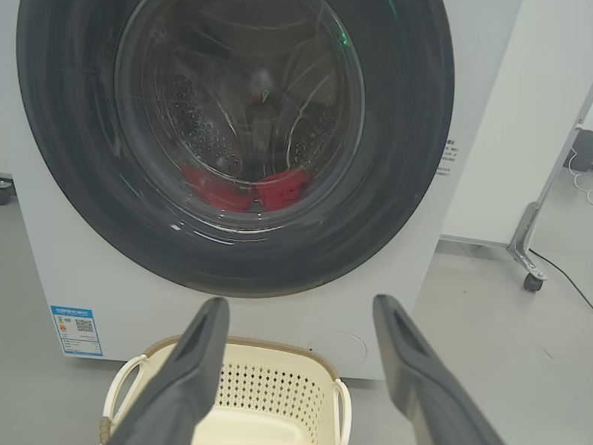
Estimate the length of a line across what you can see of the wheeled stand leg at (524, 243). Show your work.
Physical size ≈ 22.7 cm
Endpoints: (522, 217), (529, 291)
Size in pixels = √((529 - 522)² + (291 - 217)²) = 74 px
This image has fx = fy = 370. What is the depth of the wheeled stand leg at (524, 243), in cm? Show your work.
Distance = focal length × physical size / size in pixels = 370 × 22.7 / 74 = 113.5 cm
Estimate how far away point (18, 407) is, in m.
0.523
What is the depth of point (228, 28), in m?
0.411
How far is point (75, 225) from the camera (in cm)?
47.5
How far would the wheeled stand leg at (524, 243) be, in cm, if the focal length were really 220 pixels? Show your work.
Distance = focal length × physical size / size in pixels = 220 × 22.7 / 74 = 67.5 cm
